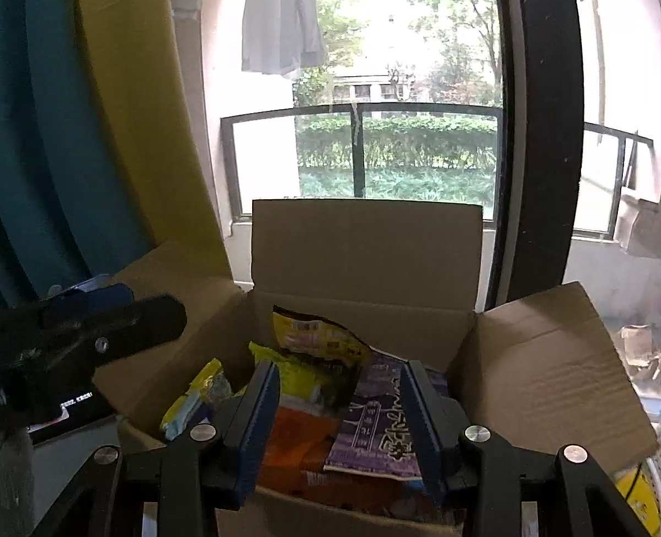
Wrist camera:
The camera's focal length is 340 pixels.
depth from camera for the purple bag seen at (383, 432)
249 mm

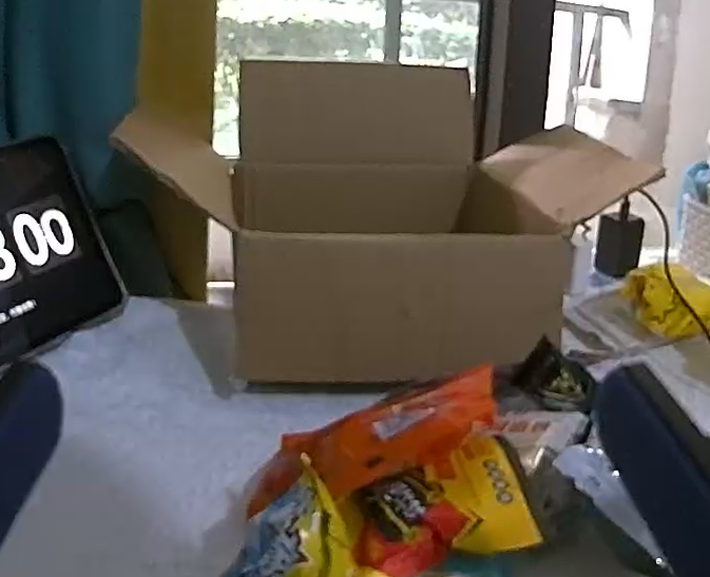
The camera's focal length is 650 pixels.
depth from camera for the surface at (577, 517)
356 mm

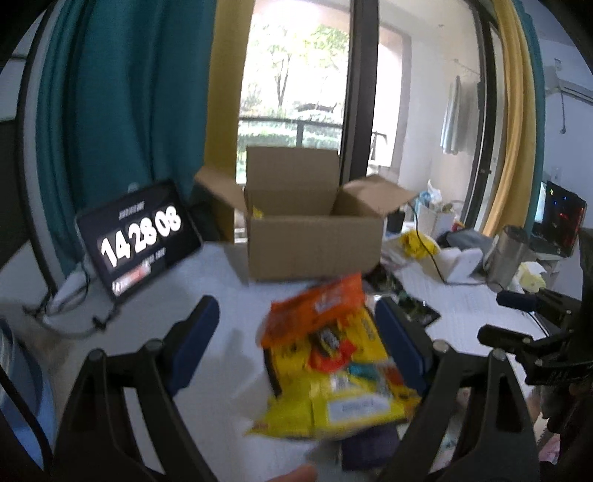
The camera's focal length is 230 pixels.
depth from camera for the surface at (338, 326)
276 mm

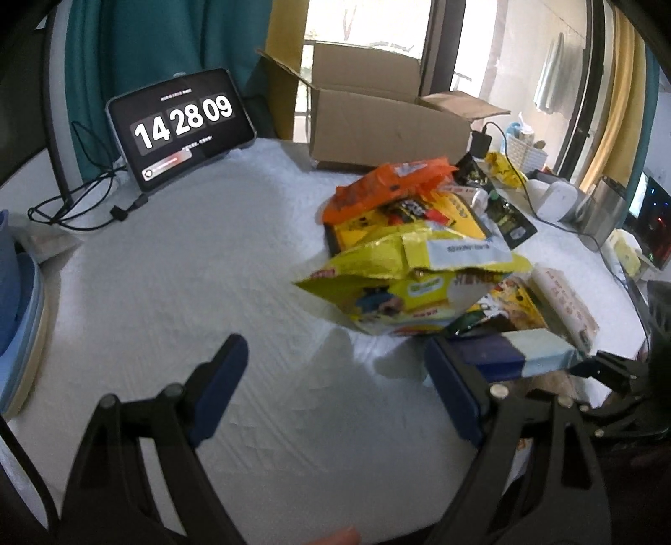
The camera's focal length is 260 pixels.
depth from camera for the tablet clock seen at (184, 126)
317 mm

